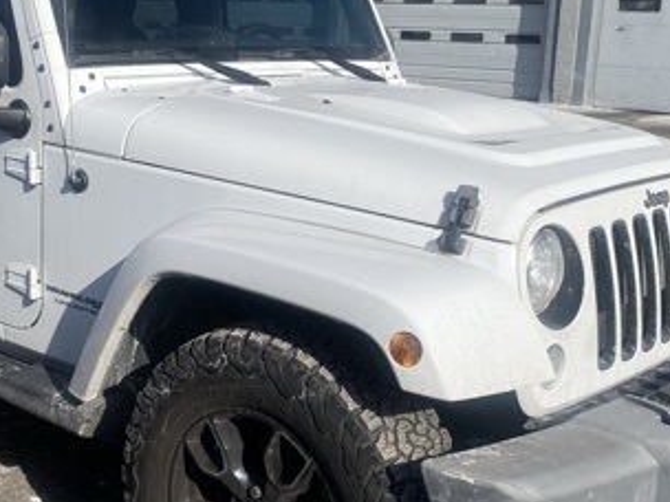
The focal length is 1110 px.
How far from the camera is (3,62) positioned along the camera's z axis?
3.11 metres

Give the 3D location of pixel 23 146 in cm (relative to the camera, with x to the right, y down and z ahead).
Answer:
(-95, -32, 331)

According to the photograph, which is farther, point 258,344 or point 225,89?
point 225,89

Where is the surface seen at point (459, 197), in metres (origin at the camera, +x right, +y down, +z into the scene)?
(0.28, -0.12, 2.58)

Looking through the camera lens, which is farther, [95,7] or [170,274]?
[95,7]

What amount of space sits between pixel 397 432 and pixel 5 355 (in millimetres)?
1573

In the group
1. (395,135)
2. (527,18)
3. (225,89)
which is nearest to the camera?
(395,135)

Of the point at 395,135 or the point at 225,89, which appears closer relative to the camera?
the point at 395,135

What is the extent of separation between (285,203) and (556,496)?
0.98 meters

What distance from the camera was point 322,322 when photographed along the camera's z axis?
2.64 meters

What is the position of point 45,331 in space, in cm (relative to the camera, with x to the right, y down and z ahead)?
(-90, 25, 338)

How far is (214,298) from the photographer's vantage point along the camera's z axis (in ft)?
9.88

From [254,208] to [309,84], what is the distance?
105cm

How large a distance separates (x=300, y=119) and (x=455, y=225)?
2.24 feet

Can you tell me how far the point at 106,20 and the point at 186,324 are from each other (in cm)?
100

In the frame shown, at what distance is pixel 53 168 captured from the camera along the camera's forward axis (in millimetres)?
3235

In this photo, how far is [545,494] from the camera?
232cm

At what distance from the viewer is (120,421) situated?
319 centimetres

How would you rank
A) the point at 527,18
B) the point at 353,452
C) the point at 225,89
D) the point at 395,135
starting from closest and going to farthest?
the point at 353,452 < the point at 395,135 < the point at 225,89 < the point at 527,18

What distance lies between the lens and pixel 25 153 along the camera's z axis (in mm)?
3302

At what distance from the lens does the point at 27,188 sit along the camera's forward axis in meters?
3.33

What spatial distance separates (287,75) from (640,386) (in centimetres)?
162

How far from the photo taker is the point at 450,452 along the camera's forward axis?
263 centimetres
